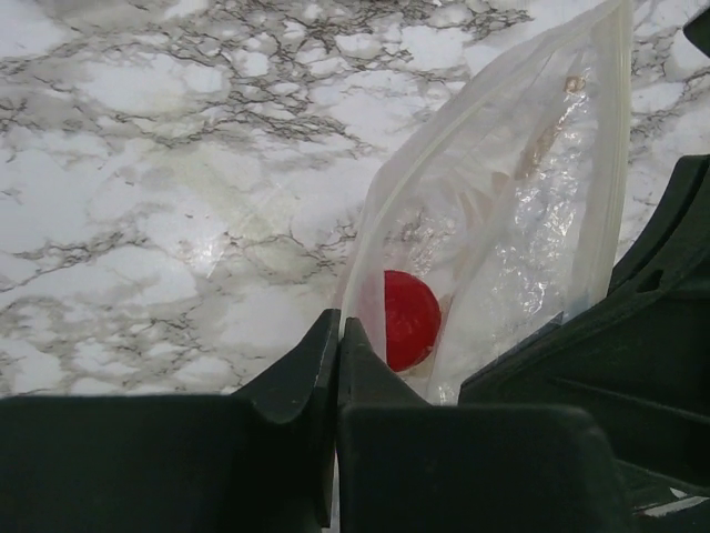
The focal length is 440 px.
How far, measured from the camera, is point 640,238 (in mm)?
152

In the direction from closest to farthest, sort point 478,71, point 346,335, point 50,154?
point 346,335 < point 50,154 < point 478,71

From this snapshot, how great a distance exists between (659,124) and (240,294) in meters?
0.421

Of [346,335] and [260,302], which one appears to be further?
[260,302]

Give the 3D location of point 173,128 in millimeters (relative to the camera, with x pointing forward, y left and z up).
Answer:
(356, 152, 118)

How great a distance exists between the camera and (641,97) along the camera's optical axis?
16.09 inches

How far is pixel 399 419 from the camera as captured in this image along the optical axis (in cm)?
3.2

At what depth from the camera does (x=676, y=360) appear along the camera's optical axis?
0.133 m

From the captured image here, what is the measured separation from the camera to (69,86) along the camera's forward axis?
1.136 ft

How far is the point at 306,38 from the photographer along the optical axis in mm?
371

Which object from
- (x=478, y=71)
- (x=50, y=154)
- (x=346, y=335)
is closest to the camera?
(x=346, y=335)

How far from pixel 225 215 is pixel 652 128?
1.327 feet

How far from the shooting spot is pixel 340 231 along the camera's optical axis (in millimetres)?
372

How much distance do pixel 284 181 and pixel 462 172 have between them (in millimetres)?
149

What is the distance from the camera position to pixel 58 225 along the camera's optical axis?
344 millimetres

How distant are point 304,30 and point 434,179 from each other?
0.170m

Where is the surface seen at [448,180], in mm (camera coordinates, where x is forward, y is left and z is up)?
(367, -77, 77)

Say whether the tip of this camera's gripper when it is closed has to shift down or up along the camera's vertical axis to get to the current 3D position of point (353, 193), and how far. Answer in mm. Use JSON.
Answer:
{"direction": "up", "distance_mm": 86}

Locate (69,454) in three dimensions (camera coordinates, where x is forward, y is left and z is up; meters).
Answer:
(0.030, 0.020, -0.013)

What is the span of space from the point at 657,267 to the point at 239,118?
1.070 feet

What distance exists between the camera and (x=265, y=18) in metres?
0.367

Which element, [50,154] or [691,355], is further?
[50,154]

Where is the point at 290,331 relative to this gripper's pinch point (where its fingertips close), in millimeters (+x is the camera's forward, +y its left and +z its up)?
(216, 51, -31)

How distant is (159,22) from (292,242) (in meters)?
0.212

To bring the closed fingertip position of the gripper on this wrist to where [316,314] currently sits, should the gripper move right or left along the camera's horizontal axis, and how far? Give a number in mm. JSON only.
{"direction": "left", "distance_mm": 28}

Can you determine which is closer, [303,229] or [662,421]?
[662,421]

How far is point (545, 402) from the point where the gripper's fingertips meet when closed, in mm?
78
